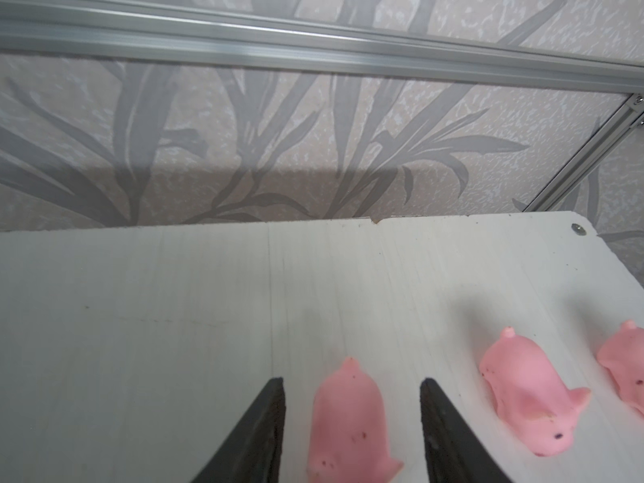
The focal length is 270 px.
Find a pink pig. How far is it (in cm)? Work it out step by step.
Location: (539, 406)
Edge pixels: (506, 423), (553, 368)
Span in the image = √((553 − 506)² + (423 − 368)²) = 72 px
True span ≈ 3.2 cm
Depth = focal length × true span / span in the image = 270 × 3.2 / 72 = 12.0 cm
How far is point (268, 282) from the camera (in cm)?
14.8
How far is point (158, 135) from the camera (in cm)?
30.3
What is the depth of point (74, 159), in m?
0.296
